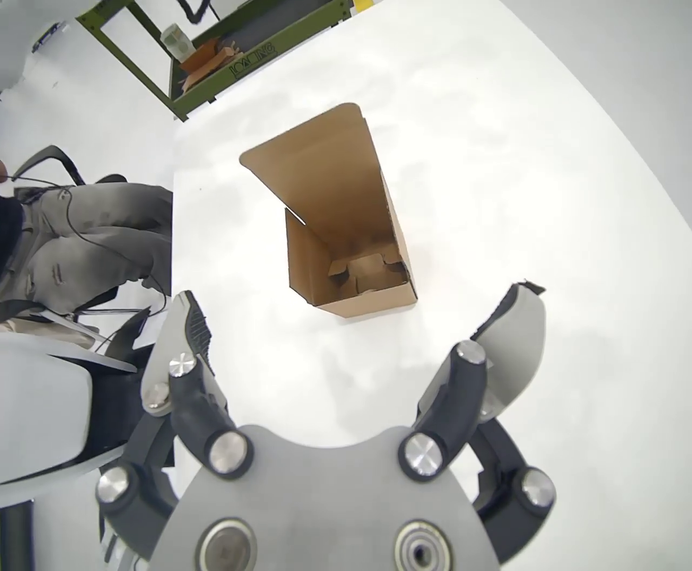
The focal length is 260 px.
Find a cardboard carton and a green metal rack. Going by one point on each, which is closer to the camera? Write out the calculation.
Cardboard carton: pixel (349, 264), depth ≈ 29.4 cm
Green metal rack: pixel (330, 12), depth ≈ 69.6 cm
Compare the depths: 29.4 < 69.6
Closer to the camera: cardboard carton
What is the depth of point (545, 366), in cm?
21.0
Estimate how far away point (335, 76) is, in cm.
38.8
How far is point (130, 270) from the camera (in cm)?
68.9
